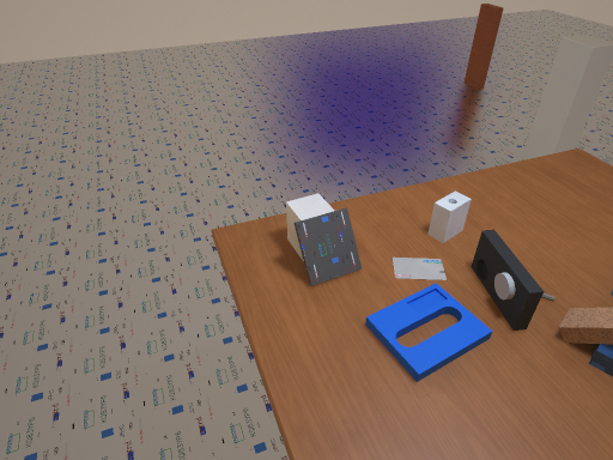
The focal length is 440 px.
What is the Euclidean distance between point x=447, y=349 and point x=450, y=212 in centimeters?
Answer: 26
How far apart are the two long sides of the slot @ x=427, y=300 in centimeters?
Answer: 3
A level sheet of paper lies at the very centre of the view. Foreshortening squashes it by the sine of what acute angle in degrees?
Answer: 38
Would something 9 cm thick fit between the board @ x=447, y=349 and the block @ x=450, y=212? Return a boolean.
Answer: True
